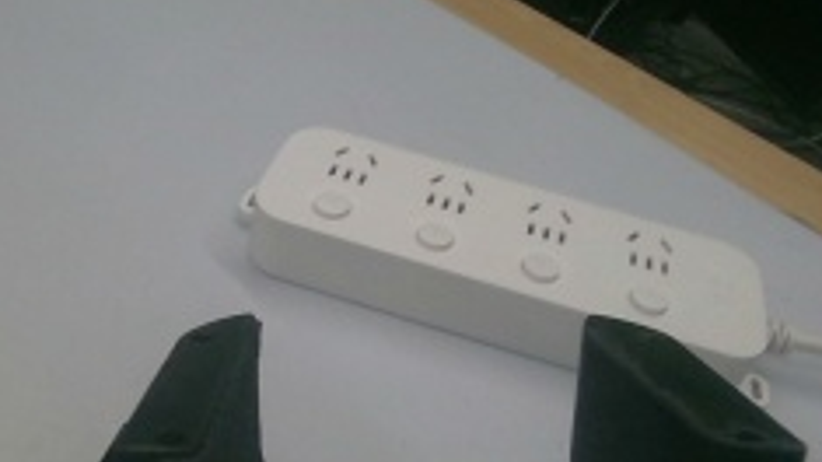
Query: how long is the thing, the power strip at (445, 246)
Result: Estimated 20.0 centimetres.
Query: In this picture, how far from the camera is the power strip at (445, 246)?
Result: The power strip at (445, 246) sits about 28.8 centimetres away.
